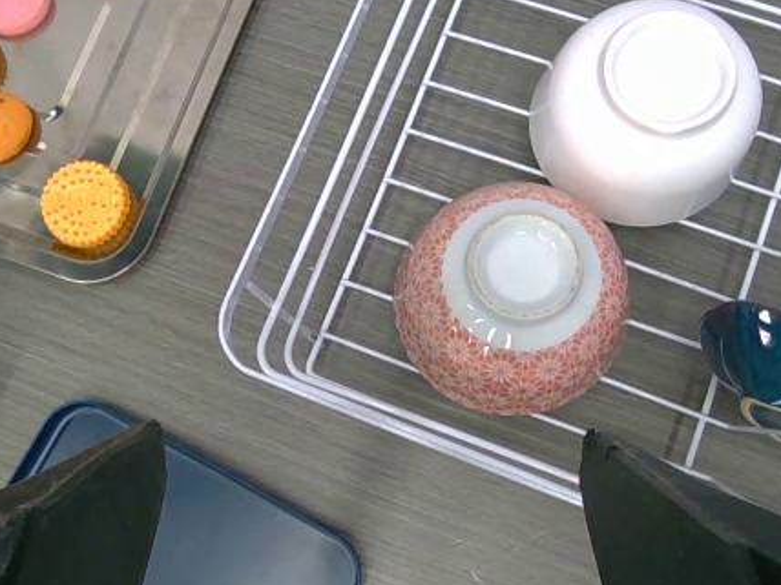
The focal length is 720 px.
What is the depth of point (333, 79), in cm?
28.6
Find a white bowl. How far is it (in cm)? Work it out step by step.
Pixel: (645, 113)
Edge pixels: (561, 51), (734, 166)
Size in the image = sqrt((734 - 561)^2 + (166 - 51)^2) = 208 px
Real size ≈ 9.7 cm
Distance from the camera = focal length * real size / size in the image = 720 * 9.7 / 208 = 33.6 cm
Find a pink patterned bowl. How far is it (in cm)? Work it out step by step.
Pixel: (511, 283)
Edge pixels: (431, 383), (598, 217)
Size in the image = sqrt((598 - 431)^2 + (383 - 217)^2) = 235 px
Real size ≈ 10.8 cm
Distance from the camera = focal length * real size / size in the image = 720 * 10.8 / 235 = 33.1 cm
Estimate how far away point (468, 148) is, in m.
0.38
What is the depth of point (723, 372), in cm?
29.9
